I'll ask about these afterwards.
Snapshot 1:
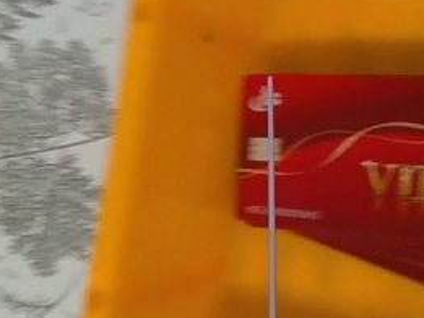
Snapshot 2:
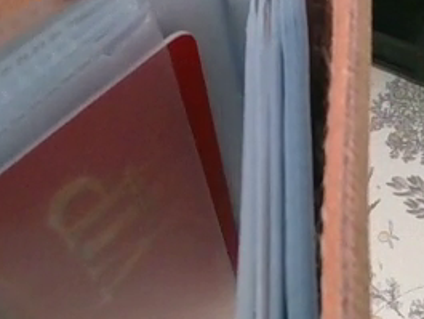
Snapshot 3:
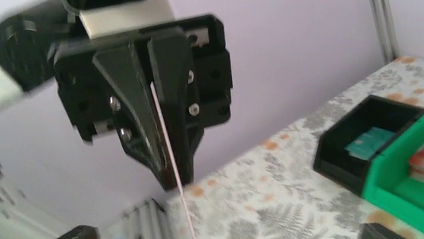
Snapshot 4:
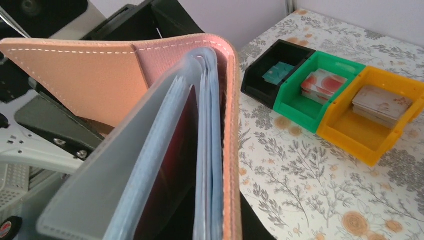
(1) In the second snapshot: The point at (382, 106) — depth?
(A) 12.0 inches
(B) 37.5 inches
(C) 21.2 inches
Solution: (C)
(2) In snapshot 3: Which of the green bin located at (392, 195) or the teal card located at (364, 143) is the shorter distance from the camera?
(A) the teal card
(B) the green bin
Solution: (B)
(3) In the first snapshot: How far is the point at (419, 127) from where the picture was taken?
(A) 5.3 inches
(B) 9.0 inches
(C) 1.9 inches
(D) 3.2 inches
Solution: (B)
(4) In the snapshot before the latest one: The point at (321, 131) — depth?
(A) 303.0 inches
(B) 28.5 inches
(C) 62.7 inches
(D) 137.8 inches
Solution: (B)
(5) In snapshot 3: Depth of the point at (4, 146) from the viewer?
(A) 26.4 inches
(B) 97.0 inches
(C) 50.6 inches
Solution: (A)
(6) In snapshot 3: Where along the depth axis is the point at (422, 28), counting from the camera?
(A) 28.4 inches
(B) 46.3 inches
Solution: (A)
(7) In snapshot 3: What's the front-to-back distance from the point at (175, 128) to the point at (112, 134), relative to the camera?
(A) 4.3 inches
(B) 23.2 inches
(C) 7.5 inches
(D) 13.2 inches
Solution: (B)
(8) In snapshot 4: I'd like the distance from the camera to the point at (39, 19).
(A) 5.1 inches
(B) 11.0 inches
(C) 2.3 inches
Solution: (A)
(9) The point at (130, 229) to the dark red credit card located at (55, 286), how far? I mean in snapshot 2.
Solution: 0.5 inches
